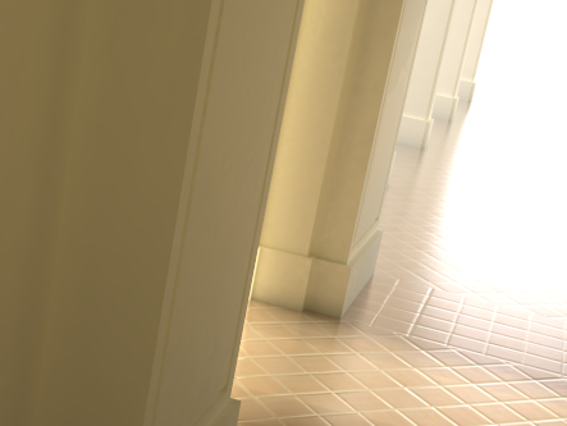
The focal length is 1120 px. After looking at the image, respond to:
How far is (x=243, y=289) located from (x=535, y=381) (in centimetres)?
346

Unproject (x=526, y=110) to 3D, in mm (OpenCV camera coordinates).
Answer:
(5393, -2244, 25207)

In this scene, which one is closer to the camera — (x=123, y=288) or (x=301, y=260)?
(x=123, y=288)

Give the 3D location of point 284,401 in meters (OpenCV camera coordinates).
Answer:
(0.01, 1.18, 6.97)

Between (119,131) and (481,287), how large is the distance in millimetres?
6809

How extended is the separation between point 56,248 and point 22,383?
1.74ft

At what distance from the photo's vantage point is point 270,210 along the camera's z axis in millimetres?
8687

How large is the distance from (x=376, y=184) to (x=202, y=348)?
455 cm

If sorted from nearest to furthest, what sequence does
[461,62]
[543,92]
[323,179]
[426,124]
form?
[323,179]
[426,124]
[461,62]
[543,92]

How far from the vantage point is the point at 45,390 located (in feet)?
14.5

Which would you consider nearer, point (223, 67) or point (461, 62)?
point (223, 67)

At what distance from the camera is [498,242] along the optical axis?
12.3m

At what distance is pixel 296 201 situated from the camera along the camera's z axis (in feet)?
28.3

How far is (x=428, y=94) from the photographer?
17.3 metres

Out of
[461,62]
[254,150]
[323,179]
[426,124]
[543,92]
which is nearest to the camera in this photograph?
[254,150]

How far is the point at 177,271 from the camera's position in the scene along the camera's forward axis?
4.34m

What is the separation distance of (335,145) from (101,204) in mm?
4515

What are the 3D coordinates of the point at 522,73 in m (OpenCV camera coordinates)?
(7.30, -4.21, 34.74)

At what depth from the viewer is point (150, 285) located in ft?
13.8

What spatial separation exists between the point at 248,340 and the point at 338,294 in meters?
1.10

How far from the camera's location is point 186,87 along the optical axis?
4.04m

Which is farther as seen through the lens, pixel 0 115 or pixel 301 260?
pixel 301 260

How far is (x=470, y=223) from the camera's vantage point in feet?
42.6
